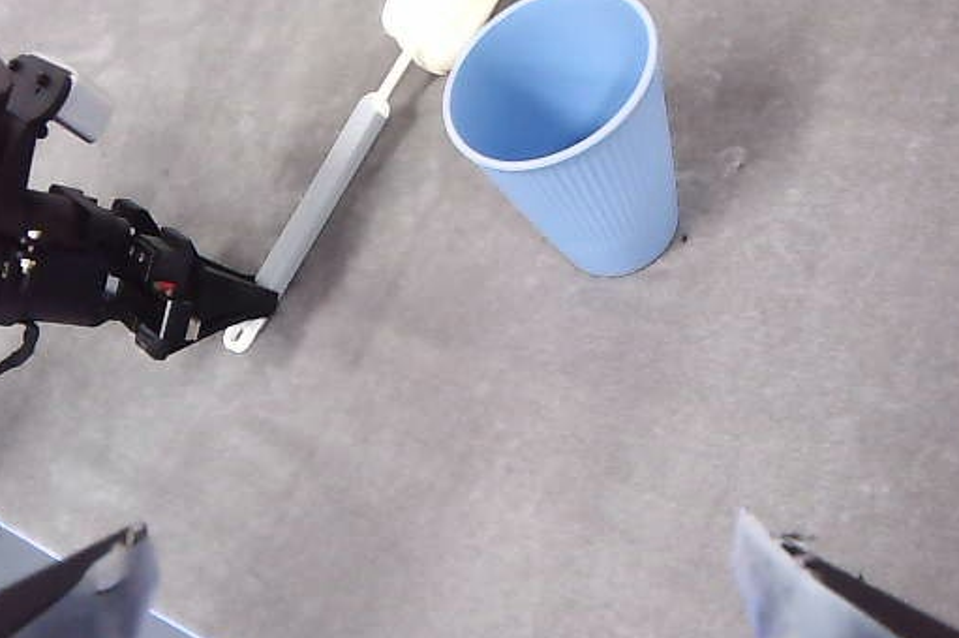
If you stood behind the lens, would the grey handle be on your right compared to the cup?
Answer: No.
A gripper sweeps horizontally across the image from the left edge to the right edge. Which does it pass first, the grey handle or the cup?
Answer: The grey handle.
